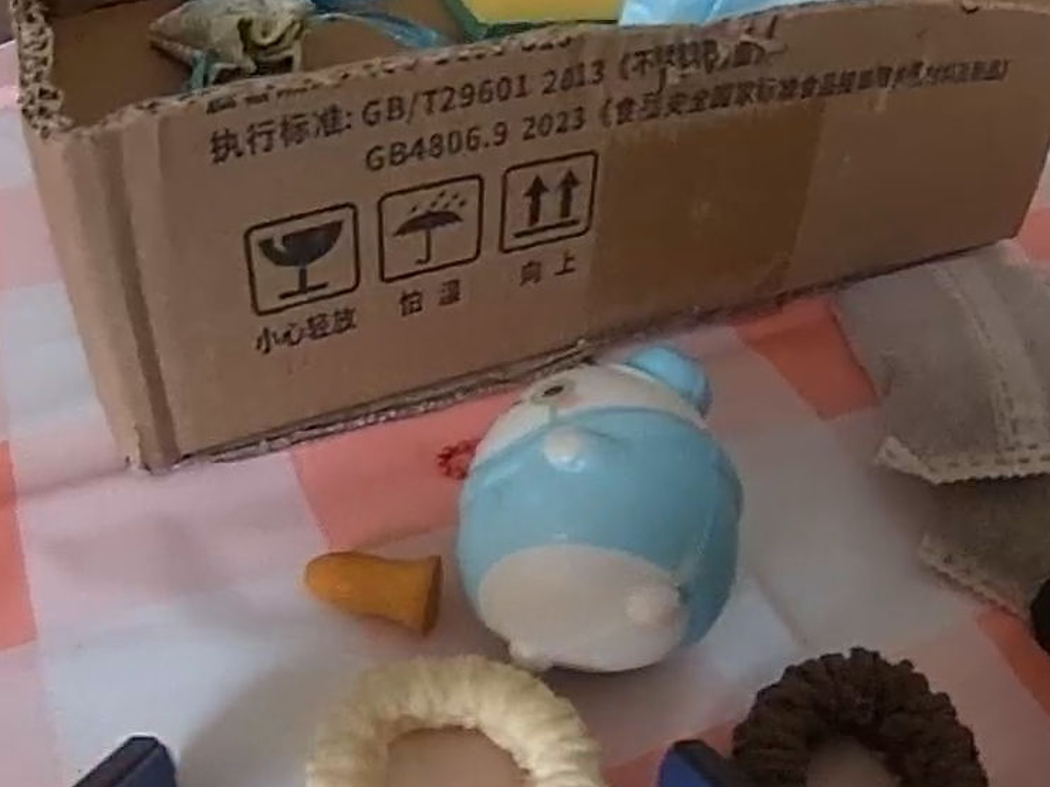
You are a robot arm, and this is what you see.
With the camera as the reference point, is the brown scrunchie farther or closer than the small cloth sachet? Closer.
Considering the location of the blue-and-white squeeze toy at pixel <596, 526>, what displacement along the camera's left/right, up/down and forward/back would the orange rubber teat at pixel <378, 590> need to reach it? Right: 31 millimeters, up: 11 millimeters, back: 29 millimeters.
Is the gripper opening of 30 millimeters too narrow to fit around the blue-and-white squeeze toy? Yes.
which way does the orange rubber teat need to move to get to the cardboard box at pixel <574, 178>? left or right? Right.
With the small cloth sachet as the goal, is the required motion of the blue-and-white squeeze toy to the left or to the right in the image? Left.
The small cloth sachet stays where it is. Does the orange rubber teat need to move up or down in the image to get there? Up.
